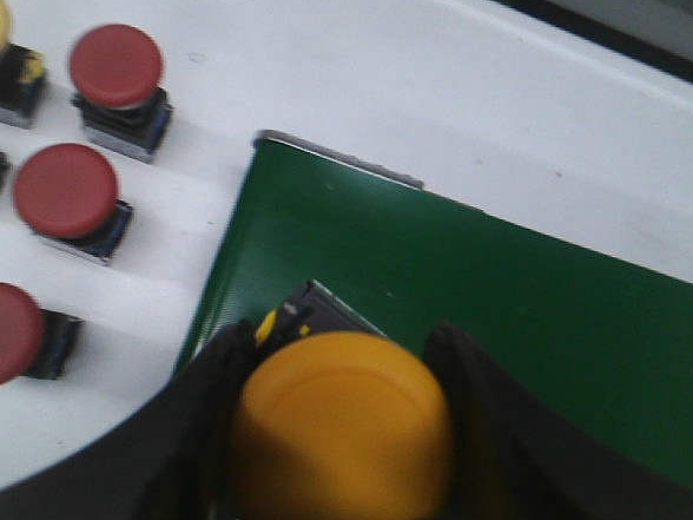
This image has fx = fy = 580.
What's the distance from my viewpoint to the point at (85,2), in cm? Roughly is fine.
31 cm.

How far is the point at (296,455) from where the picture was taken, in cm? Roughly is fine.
10 cm.

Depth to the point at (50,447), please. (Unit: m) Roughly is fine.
0.27 m.

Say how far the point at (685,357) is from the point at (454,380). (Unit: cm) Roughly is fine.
23 cm.

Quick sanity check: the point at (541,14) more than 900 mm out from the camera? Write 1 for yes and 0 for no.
0

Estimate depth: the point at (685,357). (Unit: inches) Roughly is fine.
11 in.

